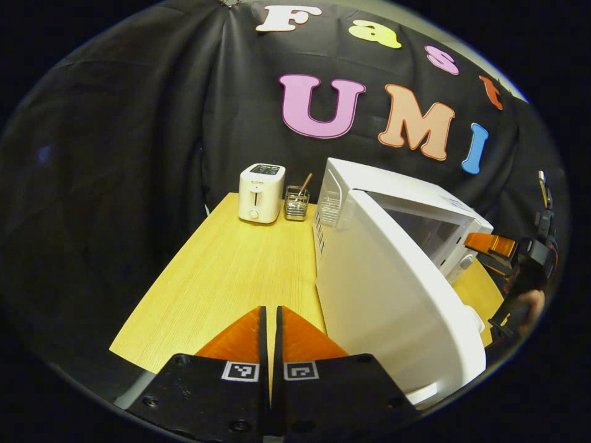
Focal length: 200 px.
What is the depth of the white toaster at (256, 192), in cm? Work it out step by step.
Real size ≈ 12.6 cm
Edges: (237, 191), (281, 195)
Size in the image = √((281 - 237)² + (195 - 191)²) = 44 px
Depth = focal length × real size / size in the image = 200 × 12.6 / 44 = 57.3 cm
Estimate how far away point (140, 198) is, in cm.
48.3
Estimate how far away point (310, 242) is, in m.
0.54
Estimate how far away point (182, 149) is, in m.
0.63
